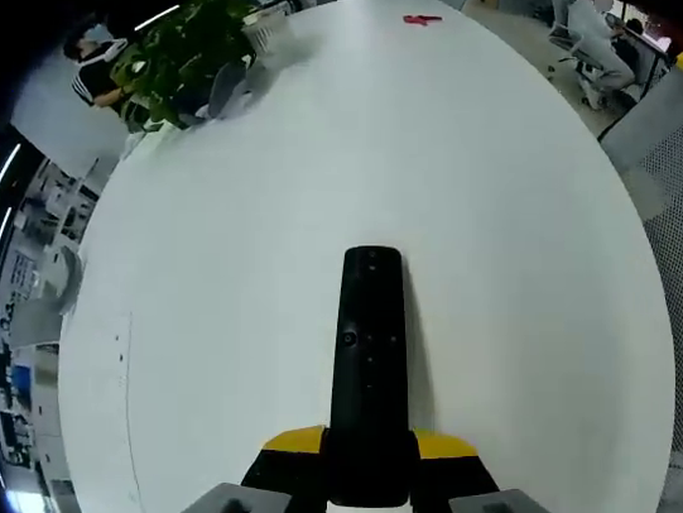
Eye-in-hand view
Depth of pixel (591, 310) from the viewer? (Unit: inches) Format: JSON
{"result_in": 4.9}
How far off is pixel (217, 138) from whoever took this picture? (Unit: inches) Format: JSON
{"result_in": 14.3}
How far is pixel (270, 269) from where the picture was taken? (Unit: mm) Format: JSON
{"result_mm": 217}
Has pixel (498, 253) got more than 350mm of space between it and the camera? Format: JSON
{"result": false}
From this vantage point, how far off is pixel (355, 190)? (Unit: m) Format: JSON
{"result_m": 0.224}
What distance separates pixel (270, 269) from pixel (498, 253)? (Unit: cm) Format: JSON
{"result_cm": 17.6}
